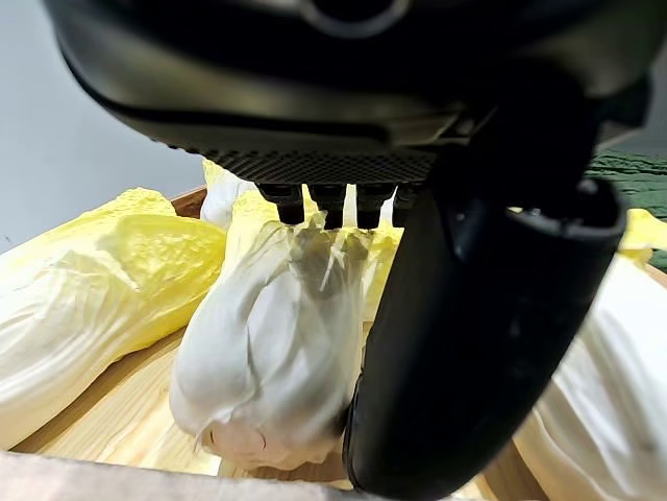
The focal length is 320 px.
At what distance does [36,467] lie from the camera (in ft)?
0.288

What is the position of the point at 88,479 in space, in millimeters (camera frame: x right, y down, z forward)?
(-71, 58, 84)

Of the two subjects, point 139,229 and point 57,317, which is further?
point 139,229

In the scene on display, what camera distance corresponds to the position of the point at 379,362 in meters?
0.066

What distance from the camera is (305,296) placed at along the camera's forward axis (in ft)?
0.356

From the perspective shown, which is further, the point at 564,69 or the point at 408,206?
the point at 408,206

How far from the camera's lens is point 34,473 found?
0.282 feet

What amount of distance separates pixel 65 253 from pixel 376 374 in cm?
18.7

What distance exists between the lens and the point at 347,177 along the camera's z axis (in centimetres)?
8.3

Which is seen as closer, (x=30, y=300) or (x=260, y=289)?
(x=260, y=289)

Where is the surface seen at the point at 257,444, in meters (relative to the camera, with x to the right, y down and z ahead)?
(-0.026, 0.052, 0.092)

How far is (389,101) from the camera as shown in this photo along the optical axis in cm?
4.8

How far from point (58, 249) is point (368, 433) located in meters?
0.192

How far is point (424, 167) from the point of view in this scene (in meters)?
0.068

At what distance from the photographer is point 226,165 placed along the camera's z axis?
7.7cm

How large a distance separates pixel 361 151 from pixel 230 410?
0.267 ft

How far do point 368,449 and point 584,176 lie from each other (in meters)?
0.067
